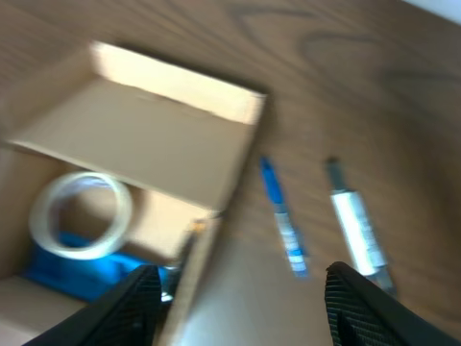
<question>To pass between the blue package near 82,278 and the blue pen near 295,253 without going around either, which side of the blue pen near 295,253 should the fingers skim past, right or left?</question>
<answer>Left</answer>
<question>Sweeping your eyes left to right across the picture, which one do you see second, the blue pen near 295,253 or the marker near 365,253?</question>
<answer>The marker</answer>
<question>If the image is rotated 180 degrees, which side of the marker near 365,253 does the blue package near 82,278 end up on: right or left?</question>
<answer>Right</answer>
